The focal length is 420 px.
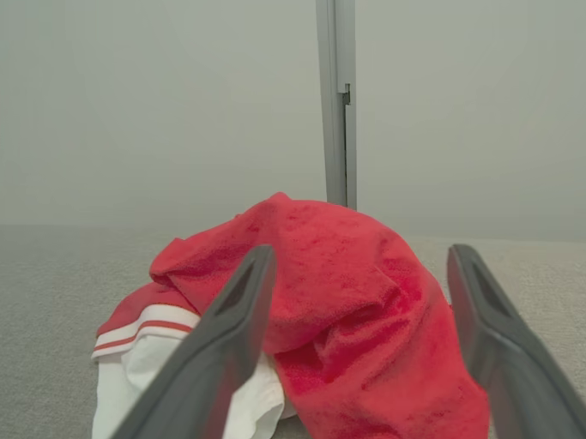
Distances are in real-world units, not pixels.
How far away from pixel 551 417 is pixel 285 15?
2.383ft

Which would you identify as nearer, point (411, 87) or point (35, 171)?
point (411, 87)

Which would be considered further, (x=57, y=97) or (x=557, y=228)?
(x=57, y=97)

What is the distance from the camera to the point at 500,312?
7.9cm

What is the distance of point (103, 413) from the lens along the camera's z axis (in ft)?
0.837

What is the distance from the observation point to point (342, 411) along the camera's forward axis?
0.648 ft

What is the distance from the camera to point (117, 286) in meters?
0.394

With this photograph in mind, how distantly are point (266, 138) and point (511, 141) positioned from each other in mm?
424

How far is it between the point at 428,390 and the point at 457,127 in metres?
0.554

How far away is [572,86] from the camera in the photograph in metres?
0.586

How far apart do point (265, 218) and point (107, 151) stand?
2.397ft

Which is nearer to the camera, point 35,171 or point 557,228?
point 557,228

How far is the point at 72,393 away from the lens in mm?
277

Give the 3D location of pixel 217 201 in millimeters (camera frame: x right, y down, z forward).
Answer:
(-146, -36, 861)

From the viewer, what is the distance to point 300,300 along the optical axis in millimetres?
217

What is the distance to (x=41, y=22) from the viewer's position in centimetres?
80.9

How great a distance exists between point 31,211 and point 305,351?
3.139ft

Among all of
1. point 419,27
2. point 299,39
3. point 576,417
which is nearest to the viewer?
point 576,417

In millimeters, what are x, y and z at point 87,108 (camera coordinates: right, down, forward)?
(-382, -209, 854)

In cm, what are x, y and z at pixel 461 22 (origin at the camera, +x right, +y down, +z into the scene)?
(25.0, -29.6, 60.3)

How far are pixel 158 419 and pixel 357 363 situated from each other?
0.542ft

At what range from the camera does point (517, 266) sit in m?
0.377

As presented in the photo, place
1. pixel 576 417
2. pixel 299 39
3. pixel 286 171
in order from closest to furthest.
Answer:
pixel 576 417, pixel 299 39, pixel 286 171
